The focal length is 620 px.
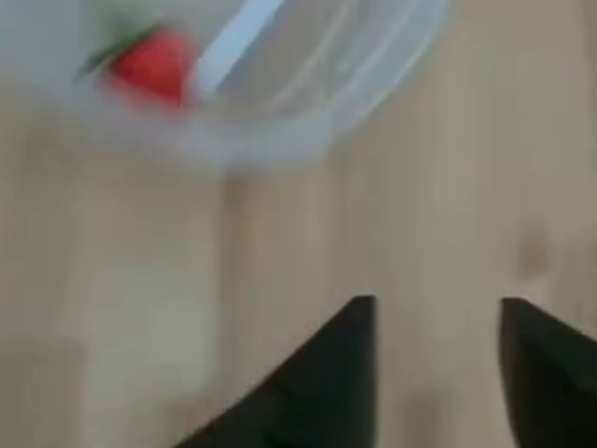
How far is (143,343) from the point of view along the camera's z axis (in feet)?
0.766

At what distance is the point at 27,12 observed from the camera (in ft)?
0.846

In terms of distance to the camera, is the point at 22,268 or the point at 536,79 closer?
the point at 22,268

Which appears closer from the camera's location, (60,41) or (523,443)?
(523,443)

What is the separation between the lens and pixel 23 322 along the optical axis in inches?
9.21

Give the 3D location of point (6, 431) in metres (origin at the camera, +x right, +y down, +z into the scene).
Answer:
(-0.097, 0.070, 0.227)

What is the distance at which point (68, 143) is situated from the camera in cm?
24.9

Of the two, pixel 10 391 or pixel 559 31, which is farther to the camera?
pixel 559 31

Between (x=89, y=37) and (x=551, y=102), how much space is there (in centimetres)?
19.3

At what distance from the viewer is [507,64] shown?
267 mm

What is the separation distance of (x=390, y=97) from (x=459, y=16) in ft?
0.171

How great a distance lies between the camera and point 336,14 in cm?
26.5

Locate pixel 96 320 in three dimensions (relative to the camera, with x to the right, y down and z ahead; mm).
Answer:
(-70, 34, 235)

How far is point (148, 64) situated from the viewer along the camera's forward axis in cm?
22.3

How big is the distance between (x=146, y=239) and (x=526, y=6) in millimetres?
194

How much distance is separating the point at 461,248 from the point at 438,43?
0.298 ft

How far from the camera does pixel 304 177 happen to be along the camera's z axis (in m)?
0.251
